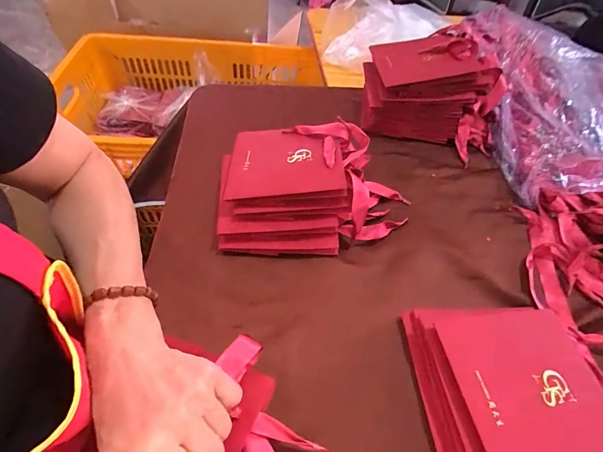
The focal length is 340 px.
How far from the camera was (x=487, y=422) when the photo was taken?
27.3 centimetres

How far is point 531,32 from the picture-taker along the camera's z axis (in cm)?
57.3

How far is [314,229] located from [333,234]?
23 mm

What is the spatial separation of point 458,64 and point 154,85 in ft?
3.032

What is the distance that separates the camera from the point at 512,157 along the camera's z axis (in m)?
0.524

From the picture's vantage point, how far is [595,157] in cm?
46.4

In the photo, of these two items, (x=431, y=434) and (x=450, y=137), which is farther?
(x=450, y=137)

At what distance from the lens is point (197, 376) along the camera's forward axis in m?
0.235

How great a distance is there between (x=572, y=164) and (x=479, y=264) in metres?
0.178

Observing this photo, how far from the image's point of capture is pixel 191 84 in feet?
3.518

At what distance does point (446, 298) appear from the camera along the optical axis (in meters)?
0.387

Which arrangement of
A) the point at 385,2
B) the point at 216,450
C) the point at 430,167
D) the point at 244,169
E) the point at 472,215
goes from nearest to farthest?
the point at 216,450 < the point at 244,169 < the point at 472,215 < the point at 430,167 < the point at 385,2

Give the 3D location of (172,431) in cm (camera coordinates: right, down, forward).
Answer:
(-7.8, 12.4, 20.7)

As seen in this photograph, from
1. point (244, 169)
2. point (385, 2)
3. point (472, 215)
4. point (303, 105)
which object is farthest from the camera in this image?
point (385, 2)

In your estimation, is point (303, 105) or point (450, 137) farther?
point (303, 105)

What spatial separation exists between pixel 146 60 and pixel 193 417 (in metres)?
1.075

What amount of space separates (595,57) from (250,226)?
23.67 inches

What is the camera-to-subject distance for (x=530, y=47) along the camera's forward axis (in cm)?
59.6

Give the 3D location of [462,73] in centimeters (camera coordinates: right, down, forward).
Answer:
(23.7, -22.5, 50.3)

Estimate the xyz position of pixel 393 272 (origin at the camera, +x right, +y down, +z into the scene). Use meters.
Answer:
(0.110, 0.056, 0.405)

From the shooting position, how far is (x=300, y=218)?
0.395m

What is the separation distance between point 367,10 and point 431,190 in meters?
0.571

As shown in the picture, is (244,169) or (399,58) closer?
(244,169)
